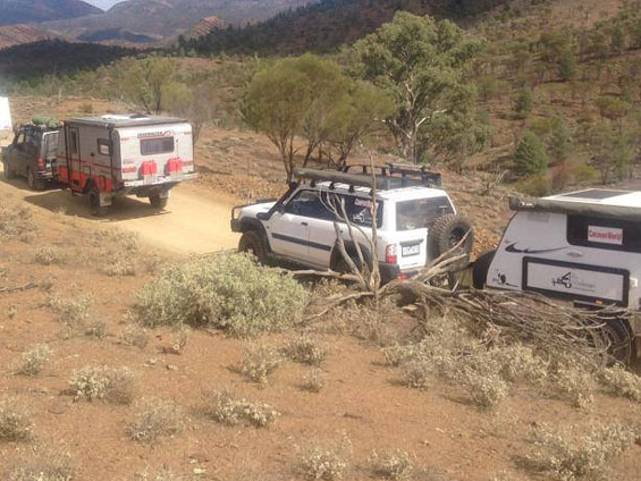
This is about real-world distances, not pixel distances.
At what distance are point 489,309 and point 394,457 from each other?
418cm

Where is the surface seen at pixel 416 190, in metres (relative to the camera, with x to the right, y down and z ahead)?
(1.44, -0.77, 11.60)

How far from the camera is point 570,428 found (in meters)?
6.59

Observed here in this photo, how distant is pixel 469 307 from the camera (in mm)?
9583

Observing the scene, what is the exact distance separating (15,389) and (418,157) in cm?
3100

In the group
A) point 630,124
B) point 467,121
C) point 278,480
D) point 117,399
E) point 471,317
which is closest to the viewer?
point 278,480

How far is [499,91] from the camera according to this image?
58.3 metres

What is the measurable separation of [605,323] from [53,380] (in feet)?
20.6

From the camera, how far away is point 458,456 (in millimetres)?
6003

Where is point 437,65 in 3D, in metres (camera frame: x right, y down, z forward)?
(5.22, -7.86, 34.23)

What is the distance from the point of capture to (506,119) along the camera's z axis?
54422 mm

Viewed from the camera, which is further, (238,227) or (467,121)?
(467,121)

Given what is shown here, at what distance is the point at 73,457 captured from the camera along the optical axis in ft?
17.4

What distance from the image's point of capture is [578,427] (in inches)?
263

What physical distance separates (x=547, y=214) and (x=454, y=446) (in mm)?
4677

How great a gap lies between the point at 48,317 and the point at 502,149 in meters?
43.6

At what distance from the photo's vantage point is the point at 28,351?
717 centimetres

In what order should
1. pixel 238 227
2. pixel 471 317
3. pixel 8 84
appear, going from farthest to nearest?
pixel 8 84 → pixel 238 227 → pixel 471 317

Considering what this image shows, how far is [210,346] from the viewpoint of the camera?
27.4 feet

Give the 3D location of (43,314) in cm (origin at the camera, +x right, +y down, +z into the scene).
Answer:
(-334, 90, 907)

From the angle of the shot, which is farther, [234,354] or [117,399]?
[234,354]

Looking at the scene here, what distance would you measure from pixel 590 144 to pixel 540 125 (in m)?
4.79
